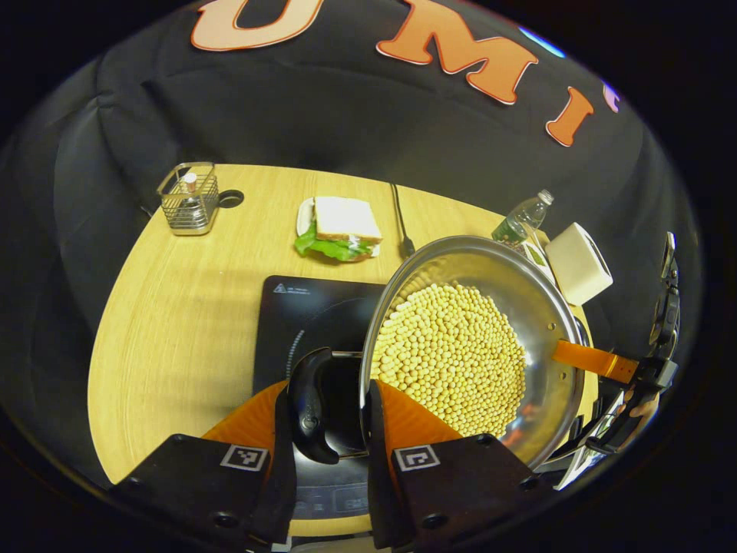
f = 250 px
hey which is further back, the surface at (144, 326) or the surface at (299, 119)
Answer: The surface at (299, 119)
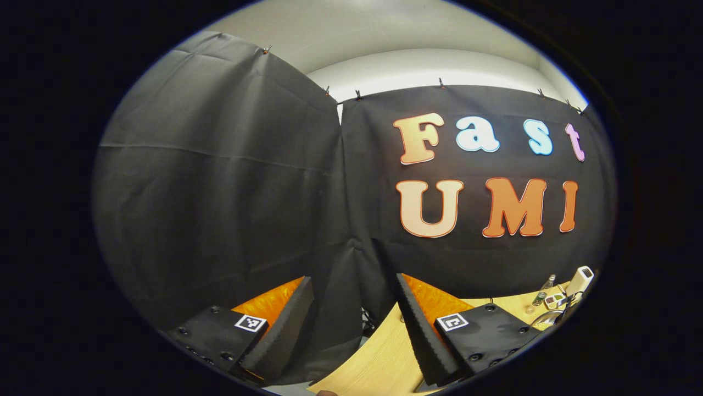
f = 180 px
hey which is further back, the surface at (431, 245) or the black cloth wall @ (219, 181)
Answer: The surface at (431, 245)
